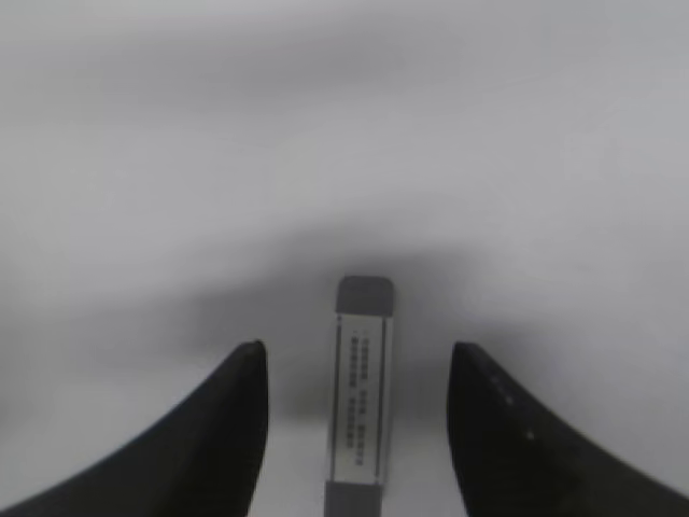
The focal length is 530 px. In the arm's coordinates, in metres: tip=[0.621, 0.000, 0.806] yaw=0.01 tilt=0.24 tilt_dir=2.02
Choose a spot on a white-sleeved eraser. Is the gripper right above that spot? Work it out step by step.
White-sleeved eraser: at (363, 403)
Going straight down, the gripper lands at: (363, 363)
Gap right in the image ≈ 0.000 m
Gap up in the image ≈ -0.011 m
Image right, in the arm's axes = (cos(yaw), sin(yaw)) = (cos(0.01), sin(0.01)) = (1.000, 0.010)
Image up, in the arm's axes = (-sin(yaw), cos(yaw)) = (-0.010, 1.000)
Move = gap right * image right + gap up * image up = 0.000 * (1.000, 0.010) + (-0.011) * (-0.010, 1.000) = (0.000, -0.011) m
Target = tip + move = (0.621, 0.000) + (0.000, -0.011) = (0.621, -0.011) m
Distance to move = sqrt(0.000^2 + (-0.011)^2) = 0.011 m
Lined up (within 0.02 m)? 0.011 < 0.02, so yes
